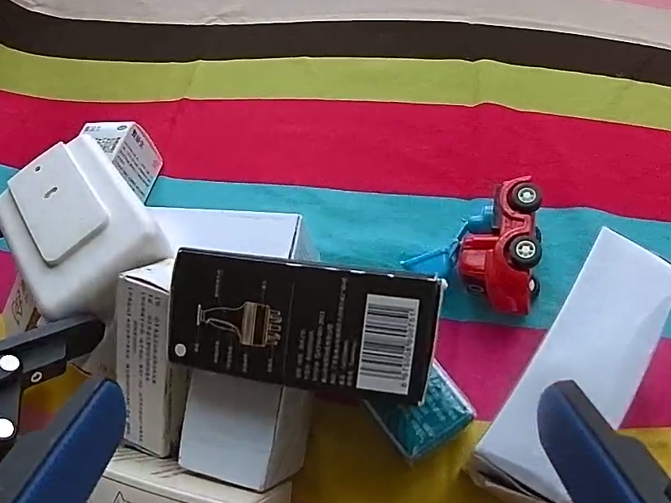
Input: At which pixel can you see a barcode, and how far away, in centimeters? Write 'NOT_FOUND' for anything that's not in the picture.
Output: x=388, y=345, 13.7 cm
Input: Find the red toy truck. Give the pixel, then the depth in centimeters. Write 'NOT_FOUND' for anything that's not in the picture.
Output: x=504, y=249, 18.6 cm
